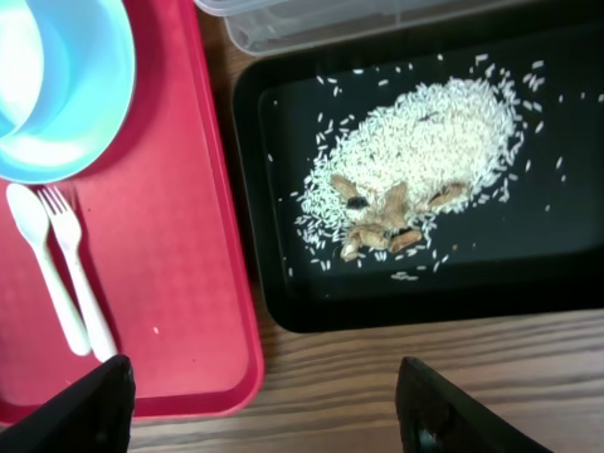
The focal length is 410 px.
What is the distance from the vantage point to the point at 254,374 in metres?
0.327

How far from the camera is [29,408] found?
36.5 cm

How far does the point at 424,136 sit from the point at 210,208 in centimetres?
16.5

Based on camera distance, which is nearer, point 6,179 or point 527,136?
point 527,136

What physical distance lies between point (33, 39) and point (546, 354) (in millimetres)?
462

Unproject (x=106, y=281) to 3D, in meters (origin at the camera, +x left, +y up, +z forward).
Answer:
(0.168, -0.047, 0.336)

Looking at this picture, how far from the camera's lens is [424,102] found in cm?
28.9

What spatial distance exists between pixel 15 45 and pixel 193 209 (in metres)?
0.195

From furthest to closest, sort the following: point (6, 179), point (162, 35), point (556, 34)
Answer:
point (6, 179) > point (162, 35) > point (556, 34)

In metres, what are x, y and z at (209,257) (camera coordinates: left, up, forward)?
(0.075, -0.025, 0.324)

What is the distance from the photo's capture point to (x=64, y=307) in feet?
1.098

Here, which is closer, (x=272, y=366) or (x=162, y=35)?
(x=162, y=35)

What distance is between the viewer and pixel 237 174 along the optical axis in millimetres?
310

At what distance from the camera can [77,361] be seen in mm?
353

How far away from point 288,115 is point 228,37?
2.85 inches

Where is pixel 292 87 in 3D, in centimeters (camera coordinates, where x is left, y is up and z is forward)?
(0.7, 10.1, 29.5)

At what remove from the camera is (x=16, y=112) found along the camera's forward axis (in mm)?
314

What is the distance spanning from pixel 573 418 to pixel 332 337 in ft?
0.610

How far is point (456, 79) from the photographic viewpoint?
28.5 cm

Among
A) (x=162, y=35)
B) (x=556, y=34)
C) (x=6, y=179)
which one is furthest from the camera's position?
(x=6, y=179)

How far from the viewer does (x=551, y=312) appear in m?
0.288

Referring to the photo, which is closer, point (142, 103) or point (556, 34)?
point (556, 34)

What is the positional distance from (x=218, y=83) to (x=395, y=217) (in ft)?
0.531
